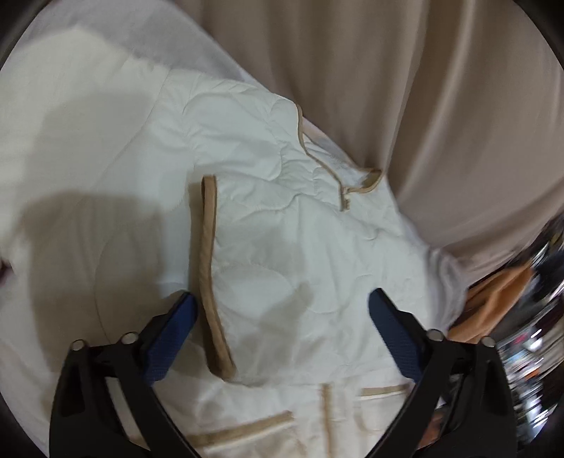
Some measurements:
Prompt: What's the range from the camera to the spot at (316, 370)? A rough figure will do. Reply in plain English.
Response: 15cm or so.

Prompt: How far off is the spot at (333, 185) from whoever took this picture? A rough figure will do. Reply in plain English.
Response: It's 27cm away.

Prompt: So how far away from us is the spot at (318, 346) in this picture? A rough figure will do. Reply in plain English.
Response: The depth is 16cm.

